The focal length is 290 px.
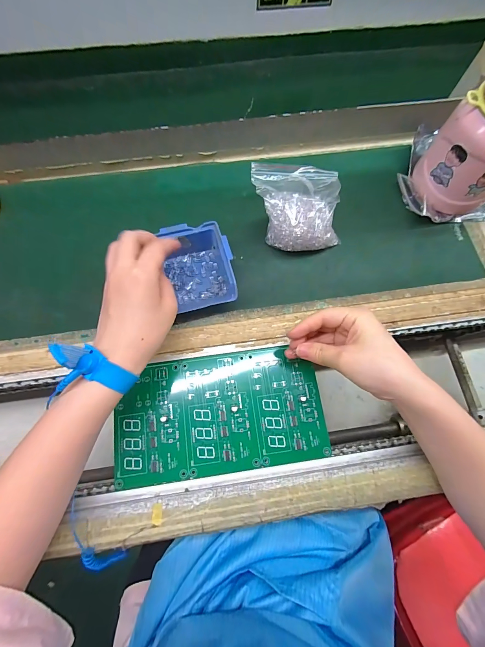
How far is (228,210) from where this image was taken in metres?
0.408

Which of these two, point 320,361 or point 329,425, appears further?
point 329,425

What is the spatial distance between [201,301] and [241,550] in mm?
327

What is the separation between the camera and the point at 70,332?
0.334 metres

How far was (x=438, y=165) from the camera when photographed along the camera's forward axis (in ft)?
1.154

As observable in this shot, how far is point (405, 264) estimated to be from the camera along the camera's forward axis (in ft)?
1.201

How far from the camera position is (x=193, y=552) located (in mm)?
379

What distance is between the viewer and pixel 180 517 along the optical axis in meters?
0.285

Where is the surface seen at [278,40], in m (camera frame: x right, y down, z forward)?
(0.168, -1.307, 1.354)

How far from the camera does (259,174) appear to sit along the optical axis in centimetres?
36.1

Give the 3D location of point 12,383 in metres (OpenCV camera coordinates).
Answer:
(-0.259, 0.067, 0.330)

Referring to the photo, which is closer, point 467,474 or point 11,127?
point 467,474

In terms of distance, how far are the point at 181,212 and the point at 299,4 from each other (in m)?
1.526

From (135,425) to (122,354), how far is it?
10.8 centimetres

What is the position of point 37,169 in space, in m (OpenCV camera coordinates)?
(-0.273, -0.205, 0.390)

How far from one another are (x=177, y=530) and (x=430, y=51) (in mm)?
2030

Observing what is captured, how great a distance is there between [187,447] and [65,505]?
0.116 m

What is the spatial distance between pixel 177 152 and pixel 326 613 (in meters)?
0.593

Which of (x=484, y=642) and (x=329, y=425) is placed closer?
(x=484, y=642)

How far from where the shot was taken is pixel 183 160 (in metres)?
0.412

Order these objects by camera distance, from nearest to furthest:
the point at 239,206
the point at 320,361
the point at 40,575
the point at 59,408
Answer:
the point at 59,408, the point at 320,361, the point at 239,206, the point at 40,575

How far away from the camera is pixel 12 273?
357 mm

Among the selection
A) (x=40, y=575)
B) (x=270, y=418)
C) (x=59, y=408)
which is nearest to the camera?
(x=59, y=408)
